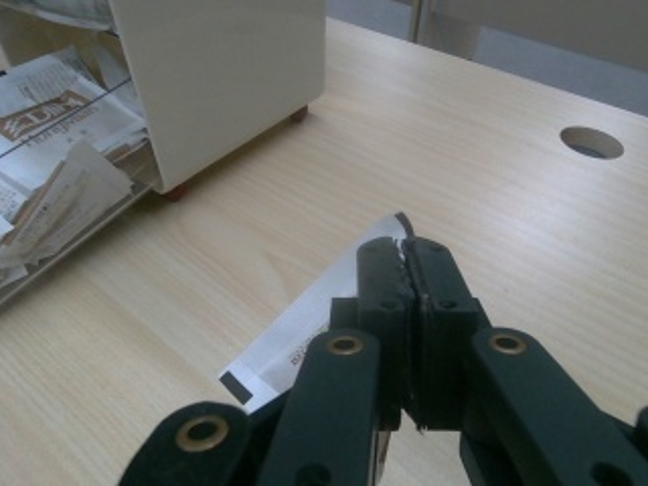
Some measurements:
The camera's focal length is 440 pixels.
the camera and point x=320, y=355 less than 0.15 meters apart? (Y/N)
Y.

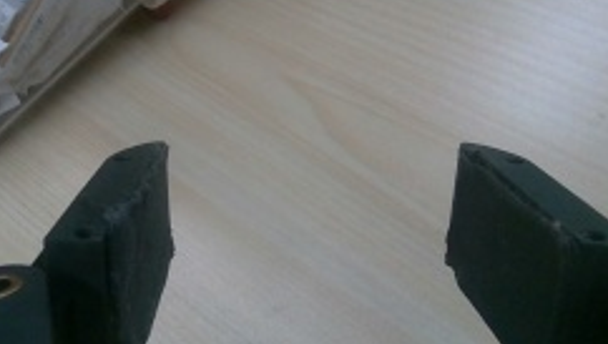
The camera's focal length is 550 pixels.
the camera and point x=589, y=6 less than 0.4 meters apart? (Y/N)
Y.

